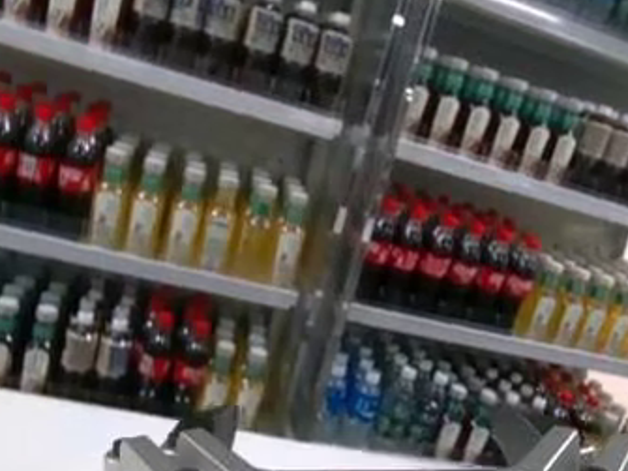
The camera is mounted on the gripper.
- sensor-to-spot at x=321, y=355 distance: 1.2 metres.
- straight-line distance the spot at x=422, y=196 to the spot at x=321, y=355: 0.5 metres.
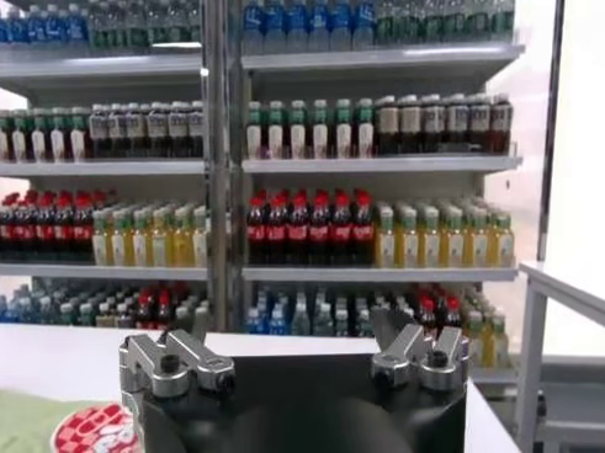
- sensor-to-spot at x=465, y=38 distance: 1.3 metres.
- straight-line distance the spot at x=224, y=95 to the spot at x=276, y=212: 0.4 metres.
